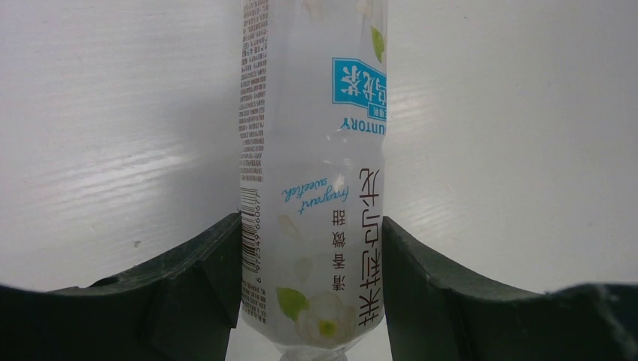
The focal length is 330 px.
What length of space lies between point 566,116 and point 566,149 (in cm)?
2.7

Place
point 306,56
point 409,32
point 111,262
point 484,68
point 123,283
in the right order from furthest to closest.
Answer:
point 484,68 → point 409,32 → point 111,262 → point 306,56 → point 123,283

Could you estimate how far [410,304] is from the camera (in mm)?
92

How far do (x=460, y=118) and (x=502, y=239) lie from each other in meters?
0.101

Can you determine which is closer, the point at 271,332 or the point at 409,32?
the point at 271,332

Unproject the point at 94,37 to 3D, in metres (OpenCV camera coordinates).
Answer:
(-0.112, -0.072, 0.158)

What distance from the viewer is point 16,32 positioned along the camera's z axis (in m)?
0.148

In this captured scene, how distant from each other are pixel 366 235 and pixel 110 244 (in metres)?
0.135

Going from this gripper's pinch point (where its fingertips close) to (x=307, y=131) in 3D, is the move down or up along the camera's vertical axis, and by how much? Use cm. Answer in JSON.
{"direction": "up", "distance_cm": 3.5}

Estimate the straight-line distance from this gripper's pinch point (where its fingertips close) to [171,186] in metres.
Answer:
0.082

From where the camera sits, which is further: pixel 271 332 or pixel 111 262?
pixel 111 262

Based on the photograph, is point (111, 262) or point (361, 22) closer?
point (361, 22)

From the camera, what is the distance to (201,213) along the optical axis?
181mm

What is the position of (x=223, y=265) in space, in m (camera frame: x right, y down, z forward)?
(-0.034, 0.028, 0.112)

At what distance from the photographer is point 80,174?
0.161 m

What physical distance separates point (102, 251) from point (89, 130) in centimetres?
6.2

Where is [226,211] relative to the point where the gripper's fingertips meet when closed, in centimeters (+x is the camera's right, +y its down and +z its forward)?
(-5.0, -0.1, 3.6)

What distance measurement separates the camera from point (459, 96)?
22.7 cm

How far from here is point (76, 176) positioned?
0.527ft

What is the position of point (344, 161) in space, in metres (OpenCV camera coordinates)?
(0.008, -0.008, 0.117)

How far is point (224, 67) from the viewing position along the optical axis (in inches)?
6.99

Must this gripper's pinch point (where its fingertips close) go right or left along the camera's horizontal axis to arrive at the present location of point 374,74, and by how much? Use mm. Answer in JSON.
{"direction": "right", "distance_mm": 24}

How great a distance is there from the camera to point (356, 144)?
11.9cm

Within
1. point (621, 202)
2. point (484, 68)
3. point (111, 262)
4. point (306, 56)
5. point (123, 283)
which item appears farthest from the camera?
point (621, 202)

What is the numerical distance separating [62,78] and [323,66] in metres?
0.132

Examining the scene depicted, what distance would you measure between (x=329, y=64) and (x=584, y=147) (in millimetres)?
266

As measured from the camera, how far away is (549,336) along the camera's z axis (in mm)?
40
